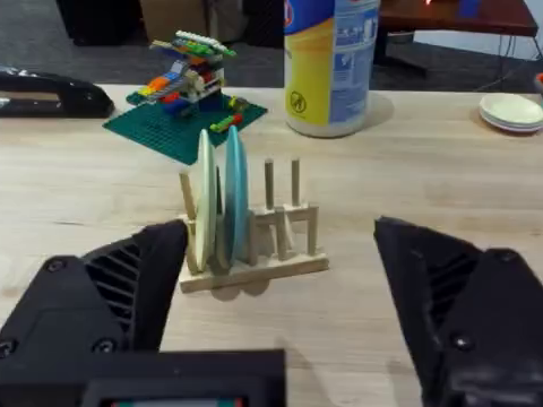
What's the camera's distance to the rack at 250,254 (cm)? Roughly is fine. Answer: Around 35 cm.
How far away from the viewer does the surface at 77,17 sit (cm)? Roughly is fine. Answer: Around 308 cm.
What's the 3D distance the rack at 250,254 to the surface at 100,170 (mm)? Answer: Around 243 mm.
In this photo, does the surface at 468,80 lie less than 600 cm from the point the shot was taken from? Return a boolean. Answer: True
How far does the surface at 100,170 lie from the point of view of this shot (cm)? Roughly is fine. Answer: Around 48 cm.
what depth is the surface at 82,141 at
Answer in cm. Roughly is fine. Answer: Around 53 cm.
